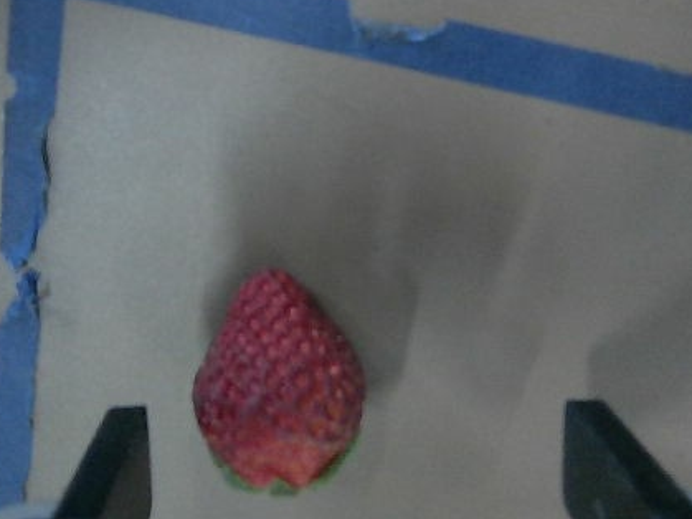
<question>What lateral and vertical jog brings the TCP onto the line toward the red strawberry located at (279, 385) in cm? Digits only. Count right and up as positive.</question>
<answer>(-1.4, 2.1)</answer>
